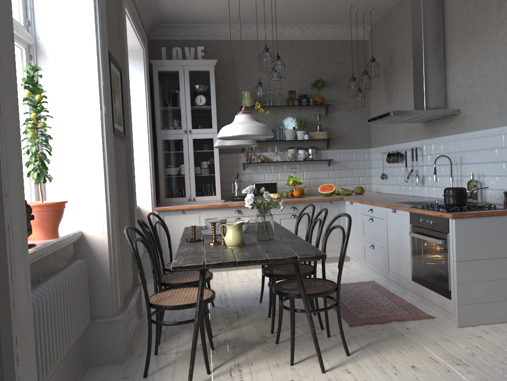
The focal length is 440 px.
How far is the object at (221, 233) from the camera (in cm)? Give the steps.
Edges: (223, 221), (222, 245)
Real span ≈ 16.4 cm
Span in the image = √((223 − 222)² + (245 − 221)²) = 24 px
Distance from the camera = focal length × real span / span in the image = 440 × 16.4 / 24 = 300.7 cm
